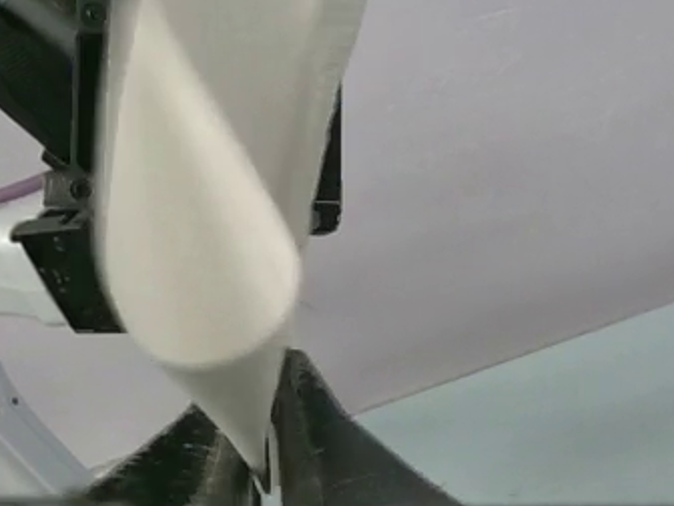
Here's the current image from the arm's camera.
[request] Which one is more distant from the lens: point (113, 404) or point (654, 428)?
[reply] point (113, 404)
[request] Distance of point (356, 159) from the lens, in cm? Digits only.
[reply] 76.7
[request] Is point (15, 59) less than 10 cm out from the lens?
[reply] No.
[request] Give the 3D distance separating point (418, 143) and point (356, 159). Use cm. Digits only.
[reply] 6.1
[request] Can you tell how far point (460, 87) is from the camera, in cm? Digits only.
[reply] 74.2
[request] What is the depth value of point (418, 143), in cm? Digits only.
[reply] 76.5
